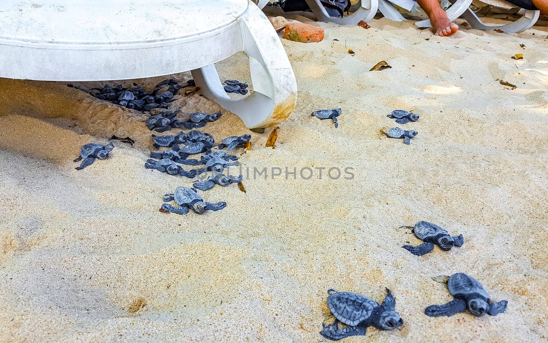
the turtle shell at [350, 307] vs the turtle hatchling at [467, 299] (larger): the turtle hatchling
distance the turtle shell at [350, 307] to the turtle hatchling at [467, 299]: 11.1 centimeters
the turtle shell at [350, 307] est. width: 3.0 centimeters
